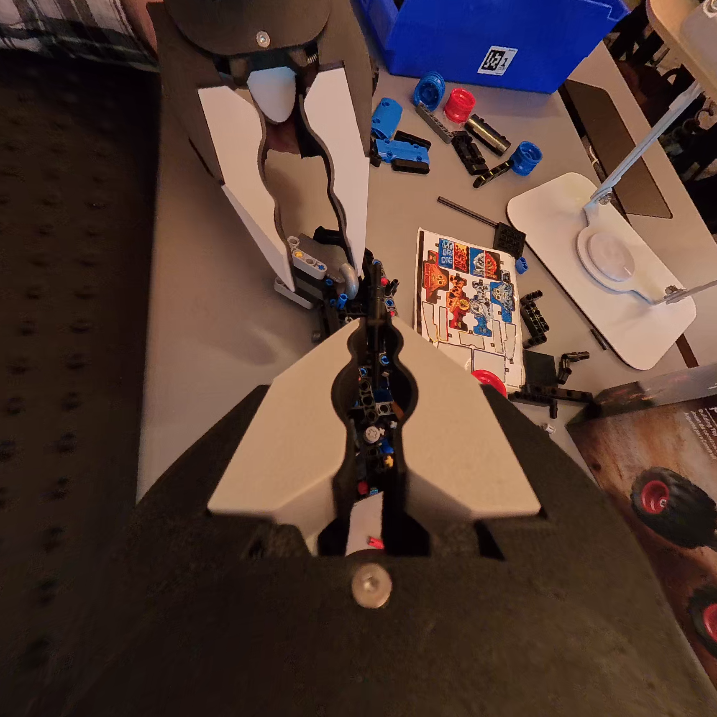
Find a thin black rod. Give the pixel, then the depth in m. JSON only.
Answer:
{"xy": [375, 294], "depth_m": 0.149}

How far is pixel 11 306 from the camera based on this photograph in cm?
19.2

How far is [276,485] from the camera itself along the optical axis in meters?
0.069

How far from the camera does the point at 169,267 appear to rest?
0.794ft

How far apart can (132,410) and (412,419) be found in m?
0.183

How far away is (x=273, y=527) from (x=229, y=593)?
0.044 ft

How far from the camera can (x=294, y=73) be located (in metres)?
0.171

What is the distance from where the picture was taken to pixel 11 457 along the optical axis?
17.0 cm

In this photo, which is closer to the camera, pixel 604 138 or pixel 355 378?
pixel 355 378

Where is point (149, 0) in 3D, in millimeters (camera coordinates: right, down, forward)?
(-116, -200, 191)

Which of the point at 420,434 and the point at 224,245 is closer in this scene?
the point at 420,434

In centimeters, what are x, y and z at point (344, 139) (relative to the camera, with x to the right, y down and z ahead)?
(-0.7, -11.3, 17.4)

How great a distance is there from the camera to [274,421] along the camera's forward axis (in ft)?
0.276

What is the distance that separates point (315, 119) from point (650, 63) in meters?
3.009

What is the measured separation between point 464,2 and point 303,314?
1.167 ft

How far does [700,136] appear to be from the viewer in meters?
1.627

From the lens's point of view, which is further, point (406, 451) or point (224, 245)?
point (224, 245)

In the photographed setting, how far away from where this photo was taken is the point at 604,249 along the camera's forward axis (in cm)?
35.4
